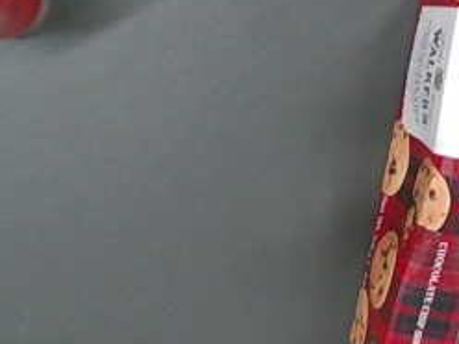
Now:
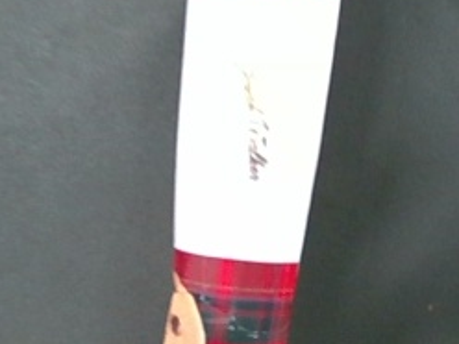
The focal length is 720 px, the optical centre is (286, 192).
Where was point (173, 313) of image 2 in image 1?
[431, 188]
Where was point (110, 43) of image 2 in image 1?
[351, 25]
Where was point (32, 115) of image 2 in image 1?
[298, 69]
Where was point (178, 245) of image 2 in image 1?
[438, 151]
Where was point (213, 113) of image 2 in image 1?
out of view
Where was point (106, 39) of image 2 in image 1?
[349, 23]
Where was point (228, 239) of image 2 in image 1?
out of view
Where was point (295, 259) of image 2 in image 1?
out of view
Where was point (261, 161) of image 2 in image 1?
out of view
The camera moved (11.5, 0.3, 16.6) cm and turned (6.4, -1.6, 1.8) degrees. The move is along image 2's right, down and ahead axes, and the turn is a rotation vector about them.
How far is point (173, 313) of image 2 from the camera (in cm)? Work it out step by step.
Match in image 1: (431, 188)
Lens distortion: small
Corrected for the turn = (431, 188) rotated by (-6.4, 1.6, -1.8) degrees = (454, 264)
Disparity in x = 454 - 173 = 281 px
Pixels from centre = 454 - 286 = 168 px
Depth = (focal length * move right - pixels from centre * move ahead) / disparity = (720 * 11.5 - 168 * 16.6) / 281 = (8280 - 2788.8) / 281 = 5491.2 / 281 = 19.5 cm
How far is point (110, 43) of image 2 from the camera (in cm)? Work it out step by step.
Match in image 1: (351, 25)
Lens distortion: small
Corrected for the turn = (351, 25) rotated by (-6.4, 1.6, -1.8) degrees = (366, 105)
Disparity in x = 366 - 110 = 256 px
Pixels from centre = 366 - 286 = 80 px
Depth = (focal length * move right - pixels from centre * move ahead) / disparity = (720 * 11.5 - 80 * 16.6) / 256 = (8280 - 1328) / 256 = 6952 / 256 = 27.2 cm
